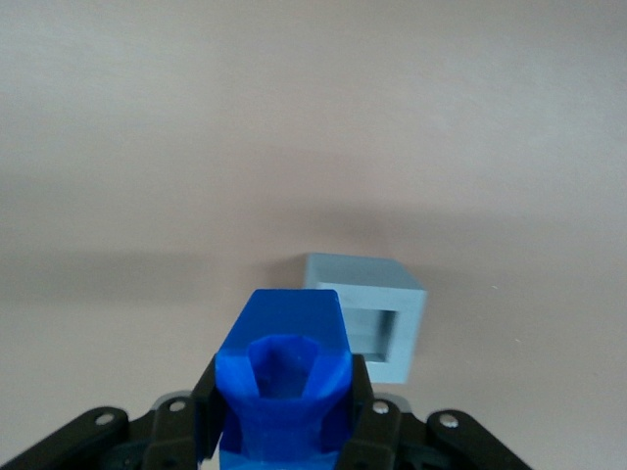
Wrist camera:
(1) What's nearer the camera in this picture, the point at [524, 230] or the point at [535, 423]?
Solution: Looks like the point at [524, 230].
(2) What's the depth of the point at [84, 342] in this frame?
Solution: I'd say 36.7 cm.
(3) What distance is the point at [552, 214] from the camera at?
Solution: About 40.2 cm.
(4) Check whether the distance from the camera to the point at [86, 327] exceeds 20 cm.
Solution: Yep.
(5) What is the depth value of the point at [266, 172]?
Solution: About 35.0 cm from the camera.
